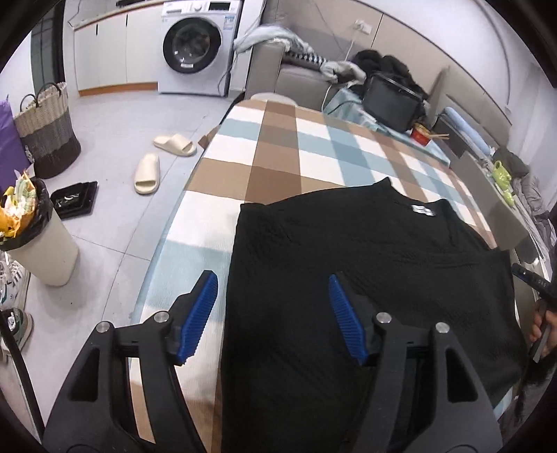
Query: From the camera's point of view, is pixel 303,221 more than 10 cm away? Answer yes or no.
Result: Yes
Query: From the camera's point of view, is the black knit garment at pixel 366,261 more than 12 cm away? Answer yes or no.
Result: Yes
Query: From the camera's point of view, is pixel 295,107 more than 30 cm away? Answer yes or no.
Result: Yes
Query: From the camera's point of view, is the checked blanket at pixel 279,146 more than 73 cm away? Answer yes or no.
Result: No
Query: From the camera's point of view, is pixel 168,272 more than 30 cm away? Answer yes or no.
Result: No
